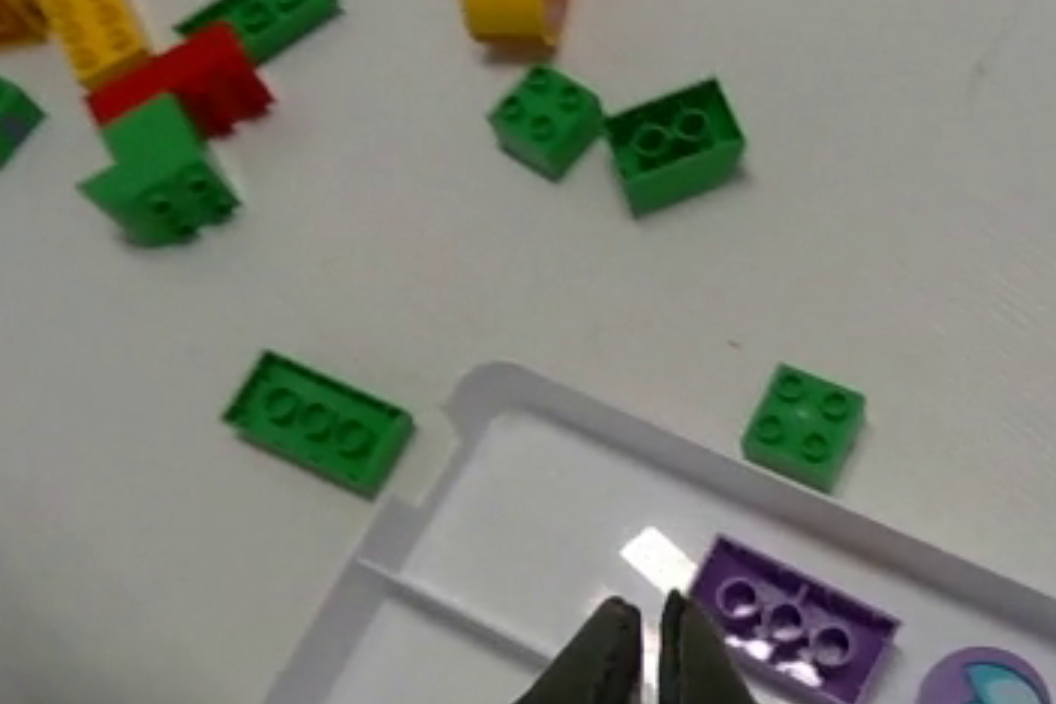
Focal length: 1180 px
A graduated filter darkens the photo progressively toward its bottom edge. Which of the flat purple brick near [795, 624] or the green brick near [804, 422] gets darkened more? the flat purple brick
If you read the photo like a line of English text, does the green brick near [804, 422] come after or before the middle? after
